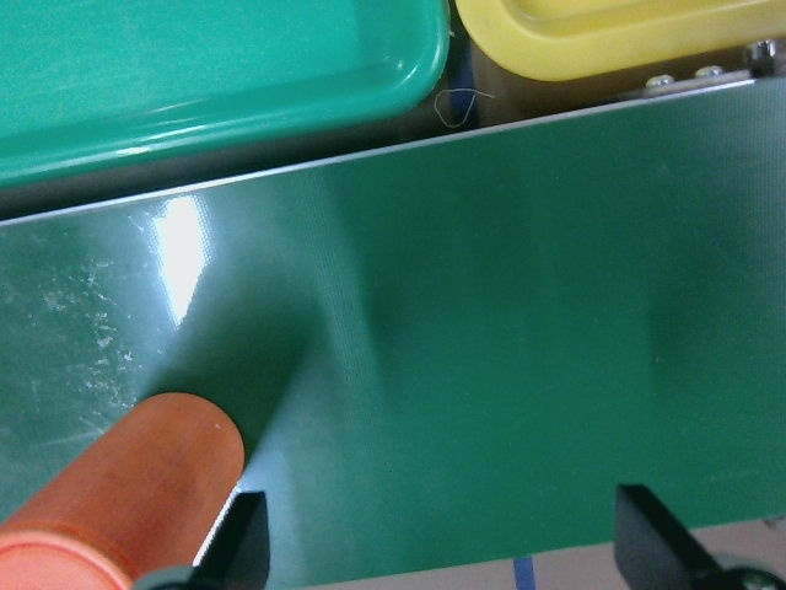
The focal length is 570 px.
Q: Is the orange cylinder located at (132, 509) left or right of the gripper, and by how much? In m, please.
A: 0.076 meters left, roughly.
